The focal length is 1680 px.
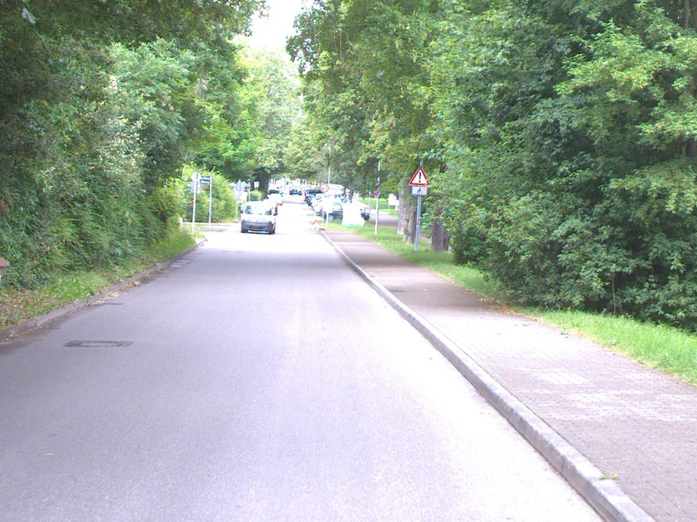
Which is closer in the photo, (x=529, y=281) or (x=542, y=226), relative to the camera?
(x=542, y=226)

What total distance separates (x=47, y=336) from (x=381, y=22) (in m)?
30.9

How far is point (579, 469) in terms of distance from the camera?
1036 centimetres

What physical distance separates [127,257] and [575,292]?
14.7 metres

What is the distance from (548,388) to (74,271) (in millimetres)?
17779

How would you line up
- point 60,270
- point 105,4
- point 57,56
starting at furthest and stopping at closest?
point 60,270 > point 57,56 > point 105,4

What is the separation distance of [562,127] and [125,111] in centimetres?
750

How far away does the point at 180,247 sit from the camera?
5177 cm

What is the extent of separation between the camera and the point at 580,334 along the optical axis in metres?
22.7

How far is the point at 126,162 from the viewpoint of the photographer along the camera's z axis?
109ft

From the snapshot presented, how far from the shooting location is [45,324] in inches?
919

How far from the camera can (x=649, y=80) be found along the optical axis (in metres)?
24.6

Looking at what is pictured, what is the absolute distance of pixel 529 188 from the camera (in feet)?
97.0

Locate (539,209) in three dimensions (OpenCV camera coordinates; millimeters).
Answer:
(3194, -856, 28004)

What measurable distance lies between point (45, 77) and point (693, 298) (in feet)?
36.3

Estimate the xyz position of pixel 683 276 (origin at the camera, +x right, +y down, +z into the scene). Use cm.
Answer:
(563, 25, 2814)

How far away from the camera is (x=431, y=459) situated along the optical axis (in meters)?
11.5

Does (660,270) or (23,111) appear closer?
(23,111)

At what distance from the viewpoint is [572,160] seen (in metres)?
28.0

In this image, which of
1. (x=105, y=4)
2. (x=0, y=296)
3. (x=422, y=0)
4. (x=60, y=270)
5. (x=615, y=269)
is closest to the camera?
(x=105, y=4)

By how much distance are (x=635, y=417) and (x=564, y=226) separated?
1519 centimetres

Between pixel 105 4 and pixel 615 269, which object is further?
pixel 615 269

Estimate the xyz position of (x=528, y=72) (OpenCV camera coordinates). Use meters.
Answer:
(3.00, -3.12, 27.95)
